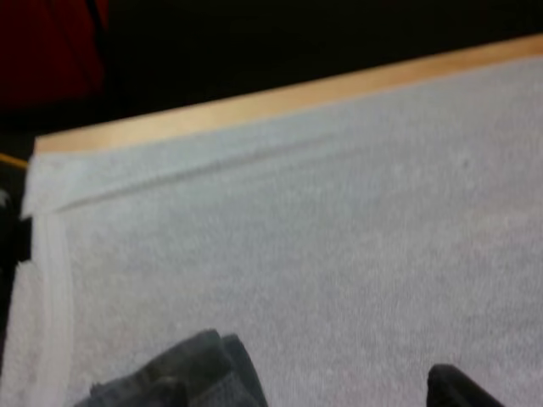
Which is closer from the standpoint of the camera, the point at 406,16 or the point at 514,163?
the point at 514,163

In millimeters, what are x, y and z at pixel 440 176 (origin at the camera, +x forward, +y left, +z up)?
(592, -180, 40)

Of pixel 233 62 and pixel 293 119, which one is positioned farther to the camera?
pixel 233 62

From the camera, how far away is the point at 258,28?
3.295ft

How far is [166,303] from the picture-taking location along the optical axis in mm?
518

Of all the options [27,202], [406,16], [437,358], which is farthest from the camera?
[406,16]

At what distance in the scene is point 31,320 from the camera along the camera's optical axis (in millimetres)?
512

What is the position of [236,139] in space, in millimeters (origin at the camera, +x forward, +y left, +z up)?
(650, 58, 92)

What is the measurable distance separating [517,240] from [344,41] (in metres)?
0.525

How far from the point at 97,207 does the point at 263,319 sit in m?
0.249

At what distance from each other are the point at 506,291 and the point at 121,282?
38.3cm

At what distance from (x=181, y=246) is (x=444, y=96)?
0.380 meters

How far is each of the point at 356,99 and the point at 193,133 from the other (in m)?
0.215

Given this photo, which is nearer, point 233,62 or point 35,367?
point 35,367

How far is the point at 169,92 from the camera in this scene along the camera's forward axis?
112.6 centimetres

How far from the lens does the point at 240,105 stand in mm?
683

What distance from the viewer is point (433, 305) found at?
49.2 cm

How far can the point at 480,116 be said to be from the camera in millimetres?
639

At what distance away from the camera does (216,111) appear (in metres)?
0.682

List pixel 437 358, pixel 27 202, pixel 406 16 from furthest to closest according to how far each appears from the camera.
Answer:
pixel 406 16 > pixel 27 202 > pixel 437 358

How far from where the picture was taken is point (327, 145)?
2.089 ft

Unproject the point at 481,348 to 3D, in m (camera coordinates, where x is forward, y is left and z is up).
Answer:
(0.462, -0.176, -0.121)

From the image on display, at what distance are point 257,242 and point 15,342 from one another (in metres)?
0.251
